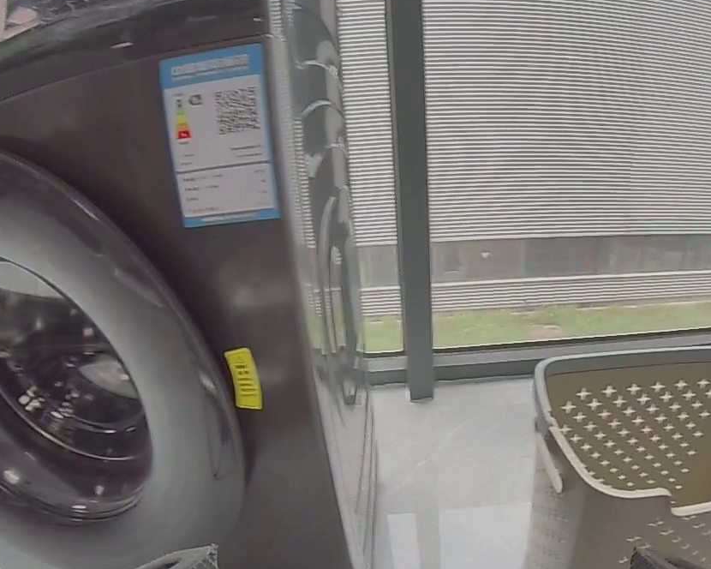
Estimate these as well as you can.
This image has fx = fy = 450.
(1) Guess how far the spot at 85,514 is from the lens. A rough figure will do. Say it as you would aloud.
Solution: forty-three centimetres
(2) What's the z-distance of the spot at 324,376 from the camera? A rough figure will do. Say it as you would aloud.
Solution: thirty-six centimetres
(3) What's the camera-distance offset of the spot at 528,7 beyond the spot at 234,320? A rough figure will do. Say it as you would aloud.
Solution: fifty-one centimetres
(4) Depth of the spot at 160,492 from the viewer? A rough figure will do. Say it as you would aloud.
Solution: forty centimetres
(5) In this picture, how far from the camera is the spot at 499,415? A rough figure will do. Say it as you would aloud.
Solution: ninety-eight centimetres
(6) Can you estimate how far the spot at 324,376 is from the spot at 85,514? A rough figure will do. Say it as you would aloud.
Solution: thirty-four centimetres
(7) How far is the spot at 499,415 located from the spot at 494,275? A rough figure will do. Say it as you would aloud.
Solution: thirty-five centimetres
(8) Quick one: depth of the spot at 494,275? A rough figure will do. Say it as you would aloud.
Solution: one hundred nine centimetres
